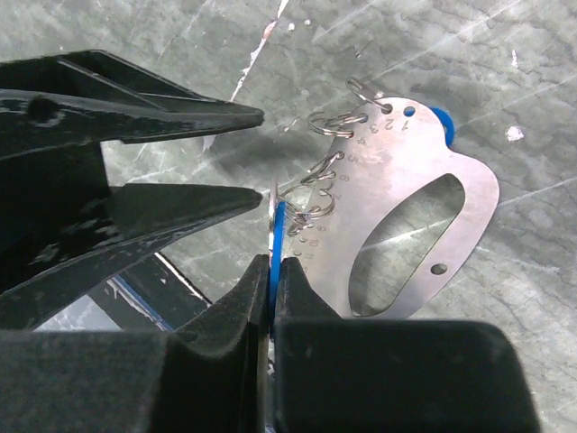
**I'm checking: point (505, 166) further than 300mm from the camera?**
No.

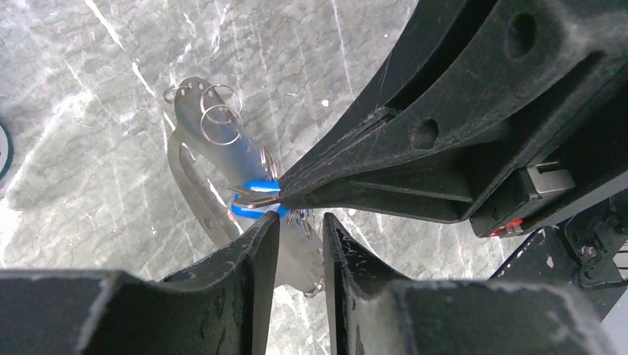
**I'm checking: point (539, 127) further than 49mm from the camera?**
Yes.

